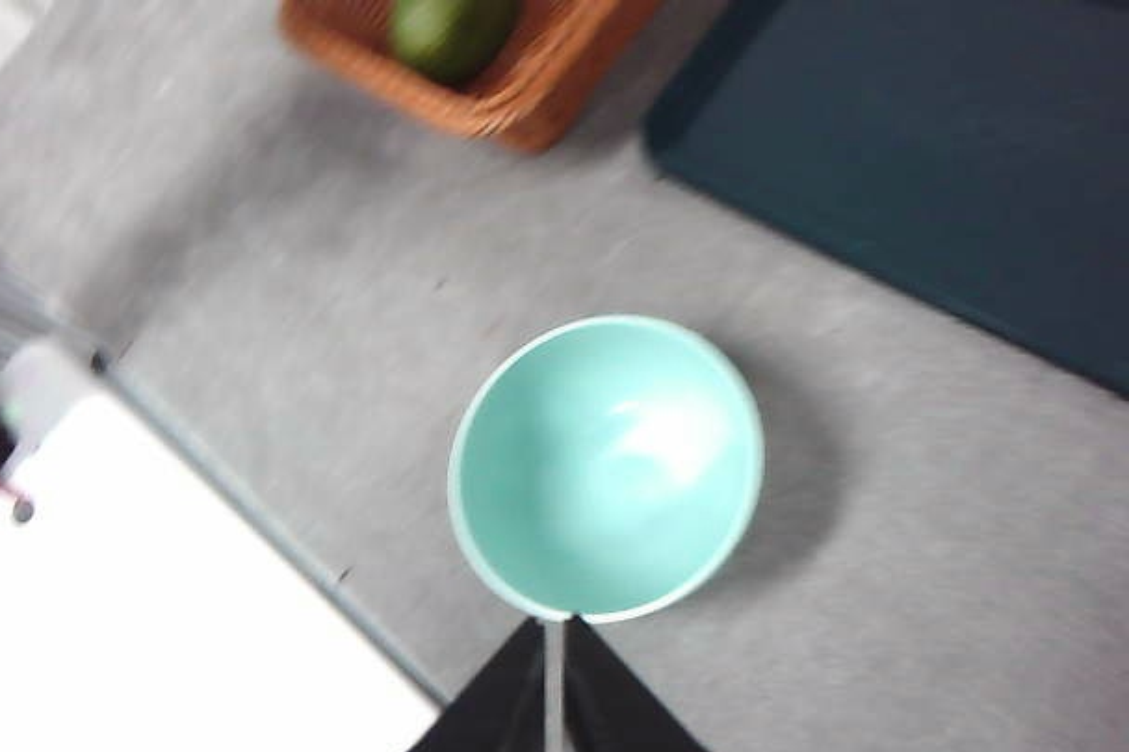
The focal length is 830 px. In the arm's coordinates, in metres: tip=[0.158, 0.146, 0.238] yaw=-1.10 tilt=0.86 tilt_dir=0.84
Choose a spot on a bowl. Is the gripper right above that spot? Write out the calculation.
Bowl: pixel (608, 466)
Spot straight below the gripper: (780, 748)
Offset right in the image: about -0.059 m
Offset up in the image: about 0.115 m
Image right, in the arm's axes = (cos(yaw), sin(yaw)) = (cos(-1.10), sin(-1.10)) = (0.454, -0.891)
Image up, in the arm's axes = (-sin(yaw), cos(yaw)) = (0.891, 0.454)
Move = offset right * image right + offset up * image up = -0.059 * (0.454, -0.891) + 0.115 * (0.891, 0.454) = (0.076, 0.105) m
Goal = tip + move = (0.158, 0.146) + (0.076, 0.105) = (0.234, 0.251) m
Length of the move = sqrt(0.076^2 + 0.105^2) = 0.130 m
Lined up (within 0.02 m)? 0.130 >= 0.02, so no
